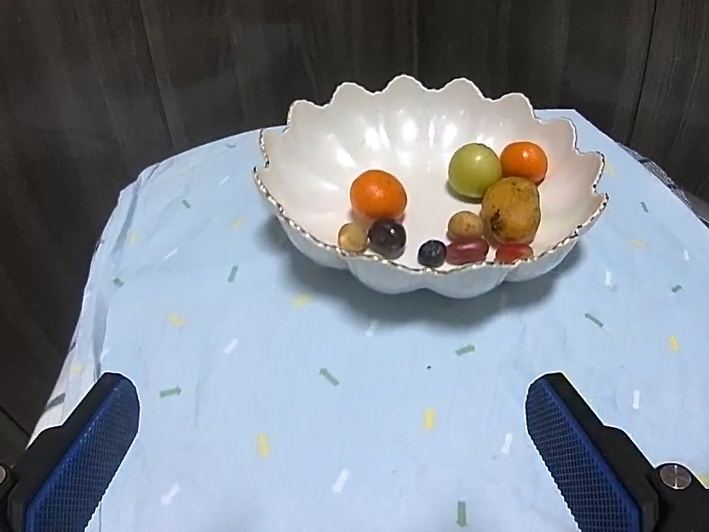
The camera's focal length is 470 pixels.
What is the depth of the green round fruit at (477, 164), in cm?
40.6
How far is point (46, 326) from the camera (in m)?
0.55
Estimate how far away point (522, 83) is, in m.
0.61
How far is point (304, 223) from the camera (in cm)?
37.0
